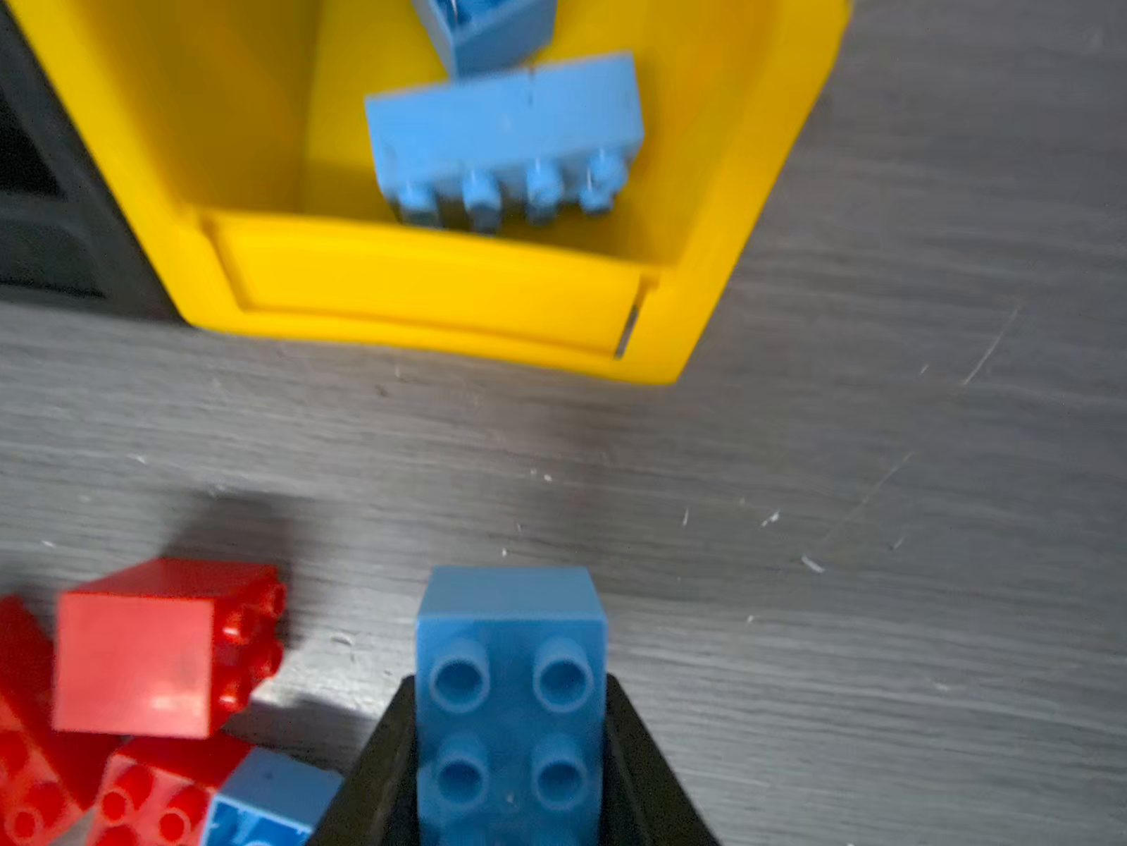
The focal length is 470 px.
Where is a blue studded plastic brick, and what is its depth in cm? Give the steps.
Position in the image: (510, 677)
Endpoints: (416, 706), (604, 708)
Apparent span = √((604 - 416)² + (708 - 706)²) = 188 px
True span ≈ 3.0 cm
Depth = focal length × true span / apparent span = 470 × 3.0 / 188 = 7.5 cm
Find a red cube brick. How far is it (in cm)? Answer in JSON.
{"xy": [167, 644], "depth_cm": 11.4}
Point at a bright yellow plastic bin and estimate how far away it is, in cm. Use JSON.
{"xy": [214, 95], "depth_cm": 10.1}
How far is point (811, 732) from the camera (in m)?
0.140
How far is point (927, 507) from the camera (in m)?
0.139
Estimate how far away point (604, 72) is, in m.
0.109
